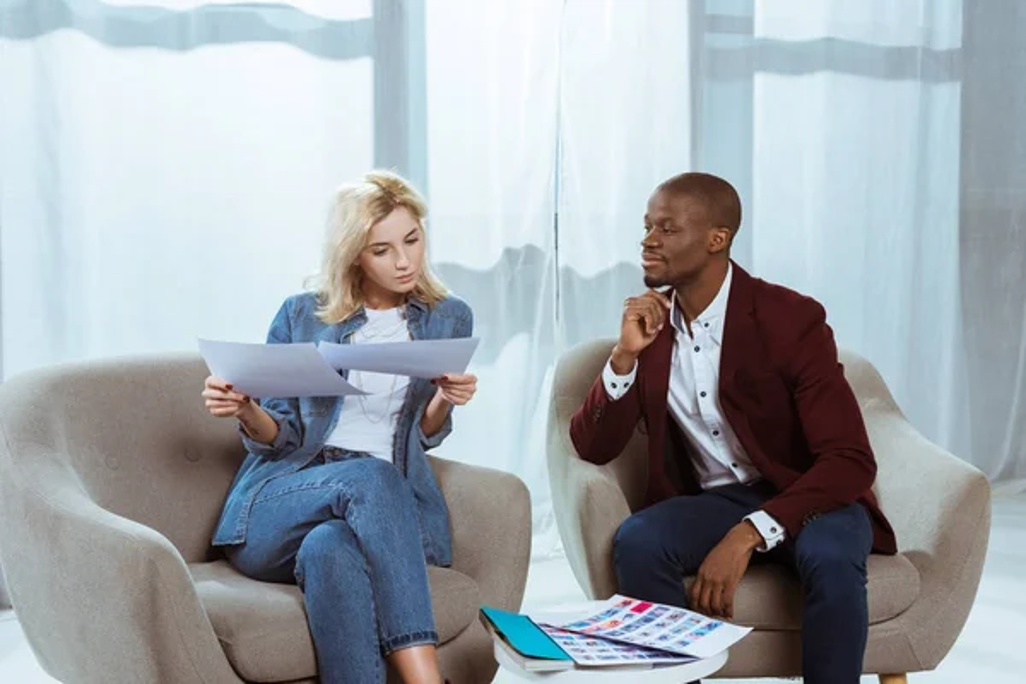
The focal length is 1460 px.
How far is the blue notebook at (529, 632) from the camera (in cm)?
203.5
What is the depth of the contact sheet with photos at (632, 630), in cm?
209.0
